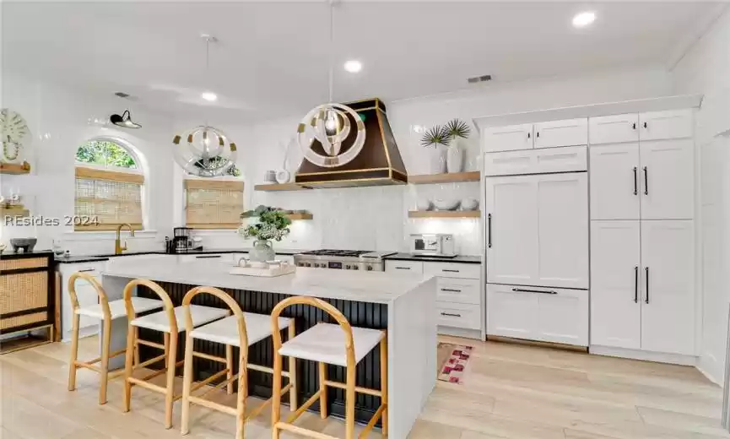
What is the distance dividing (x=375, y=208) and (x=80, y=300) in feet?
11.5

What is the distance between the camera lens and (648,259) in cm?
321

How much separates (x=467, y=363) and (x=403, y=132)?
2.90 meters

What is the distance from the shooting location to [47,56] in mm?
3416

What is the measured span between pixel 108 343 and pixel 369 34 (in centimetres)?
304

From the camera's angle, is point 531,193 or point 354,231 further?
point 354,231

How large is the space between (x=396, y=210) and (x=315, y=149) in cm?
189

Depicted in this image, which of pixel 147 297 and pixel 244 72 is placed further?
pixel 244 72

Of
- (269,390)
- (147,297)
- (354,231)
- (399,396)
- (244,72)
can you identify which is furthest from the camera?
(354,231)

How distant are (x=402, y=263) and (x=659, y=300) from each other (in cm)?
239

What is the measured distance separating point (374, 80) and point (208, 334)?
3.08 meters

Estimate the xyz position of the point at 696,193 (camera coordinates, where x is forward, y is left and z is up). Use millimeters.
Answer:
(3055, -2802, 217)

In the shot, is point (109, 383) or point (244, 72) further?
point (244, 72)

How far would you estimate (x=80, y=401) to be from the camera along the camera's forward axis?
8.21 feet

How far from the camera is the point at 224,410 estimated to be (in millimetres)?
2064

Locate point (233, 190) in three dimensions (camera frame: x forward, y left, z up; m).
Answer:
(5.77, 2.10, 0.46)

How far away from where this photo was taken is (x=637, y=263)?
3246 millimetres

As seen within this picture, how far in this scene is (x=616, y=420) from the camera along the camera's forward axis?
2291 mm

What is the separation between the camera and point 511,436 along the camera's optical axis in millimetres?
2125

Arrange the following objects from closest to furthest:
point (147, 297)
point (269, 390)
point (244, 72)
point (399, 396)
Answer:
point (399, 396) → point (269, 390) → point (147, 297) → point (244, 72)

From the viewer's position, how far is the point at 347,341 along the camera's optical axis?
1740 millimetres

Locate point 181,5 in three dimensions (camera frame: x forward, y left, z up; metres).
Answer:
(2.61, 1.32, 1.54)

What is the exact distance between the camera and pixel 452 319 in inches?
156
